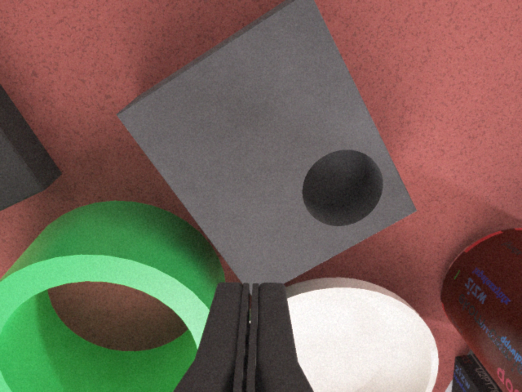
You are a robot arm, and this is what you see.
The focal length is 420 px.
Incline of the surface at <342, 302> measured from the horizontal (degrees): 0
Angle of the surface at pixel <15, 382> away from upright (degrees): 0
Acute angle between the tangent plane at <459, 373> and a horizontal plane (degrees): 90
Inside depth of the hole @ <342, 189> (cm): 2.2
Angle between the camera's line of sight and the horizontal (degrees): 67
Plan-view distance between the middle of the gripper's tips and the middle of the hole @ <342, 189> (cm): 4.1
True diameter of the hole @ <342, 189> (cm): 3.0
